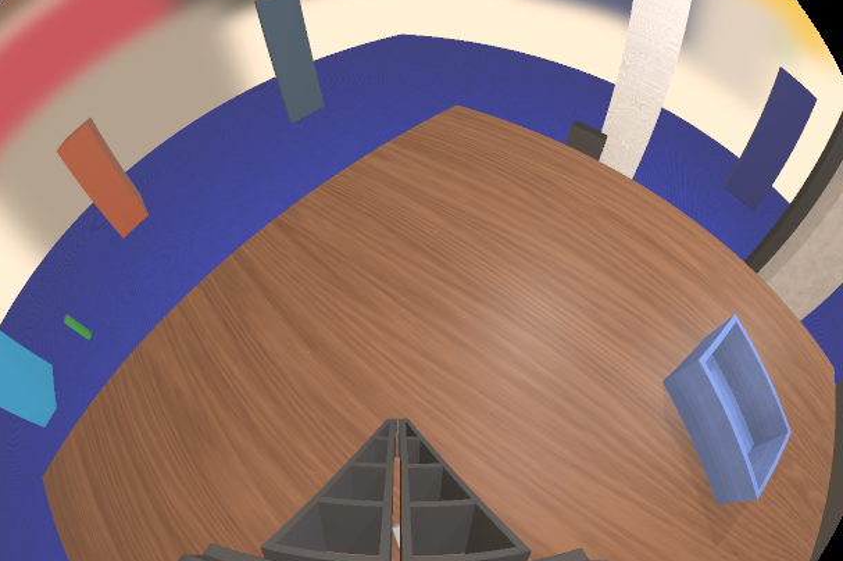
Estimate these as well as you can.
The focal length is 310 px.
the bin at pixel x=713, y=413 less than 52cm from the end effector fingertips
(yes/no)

Yes

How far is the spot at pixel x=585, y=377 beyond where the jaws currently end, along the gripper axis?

10.3cm

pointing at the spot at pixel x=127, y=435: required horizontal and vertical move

Left: 32.2cm, then down: 11.0cm

